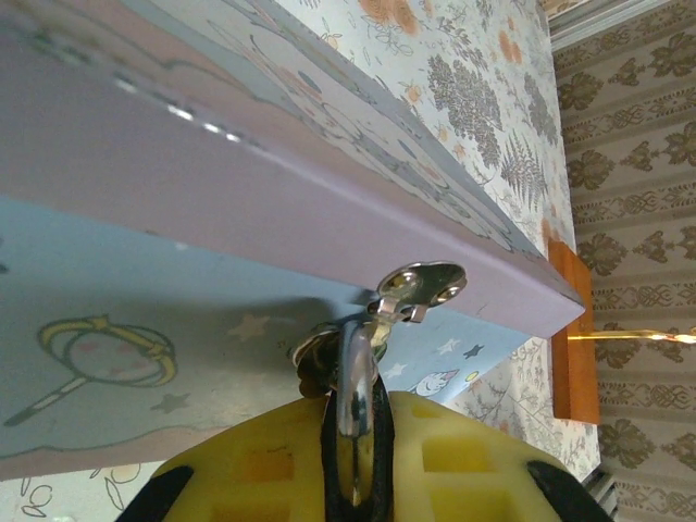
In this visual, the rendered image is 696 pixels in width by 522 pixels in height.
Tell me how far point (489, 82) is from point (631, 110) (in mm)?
349

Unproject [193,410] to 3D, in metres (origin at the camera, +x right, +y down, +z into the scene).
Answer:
(-0.034, 0.032, 0.091)

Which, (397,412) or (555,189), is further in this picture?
(555,189)

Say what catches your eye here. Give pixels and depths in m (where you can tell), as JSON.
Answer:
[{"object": "closed tin", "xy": [219, 196]}, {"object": "padlock", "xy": [349, 382], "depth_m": 0.068}]

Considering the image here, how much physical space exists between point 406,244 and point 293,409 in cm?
4.1

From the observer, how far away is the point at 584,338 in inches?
21.17

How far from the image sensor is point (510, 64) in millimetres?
526

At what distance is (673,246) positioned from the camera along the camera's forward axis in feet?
1.977

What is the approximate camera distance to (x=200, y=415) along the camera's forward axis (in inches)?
3.67

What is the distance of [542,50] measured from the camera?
2.132 feet

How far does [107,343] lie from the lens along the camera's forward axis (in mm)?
67

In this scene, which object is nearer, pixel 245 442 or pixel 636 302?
pixel 245 442

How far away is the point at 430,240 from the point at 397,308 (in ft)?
0.054

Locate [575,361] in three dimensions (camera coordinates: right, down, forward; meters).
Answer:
(0.268, 0.119, 0.503)

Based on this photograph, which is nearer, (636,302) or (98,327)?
(98,327)

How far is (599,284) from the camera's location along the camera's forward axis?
66.3 cm

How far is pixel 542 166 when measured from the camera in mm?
563
